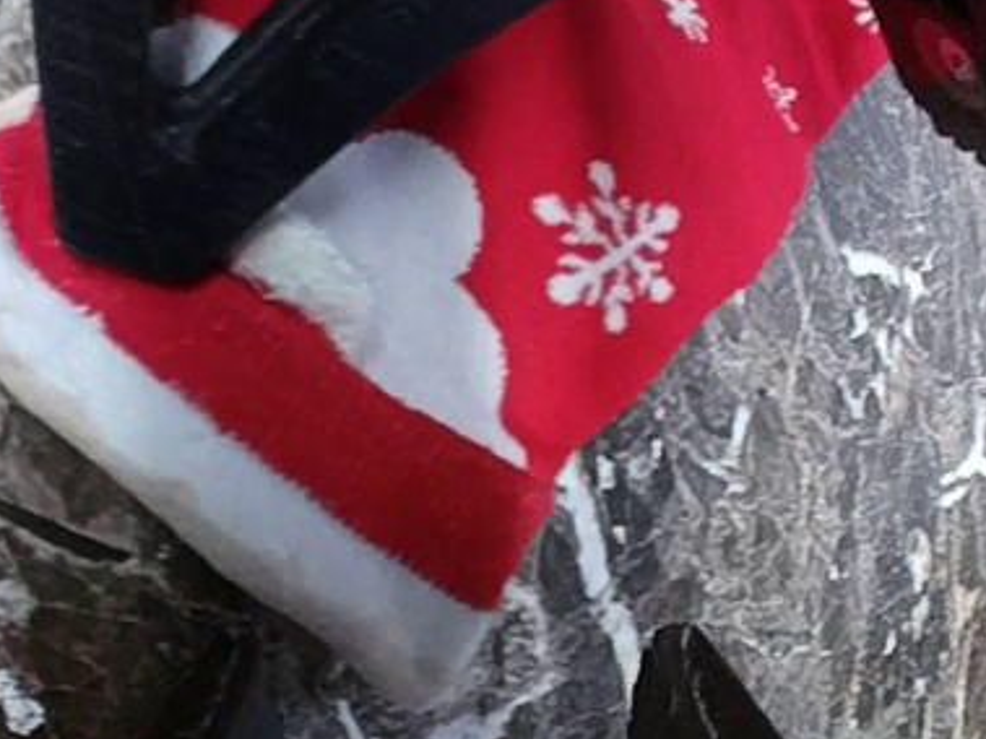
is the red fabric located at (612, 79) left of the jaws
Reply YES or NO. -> NO
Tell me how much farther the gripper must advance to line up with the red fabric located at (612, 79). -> 0.071 metres
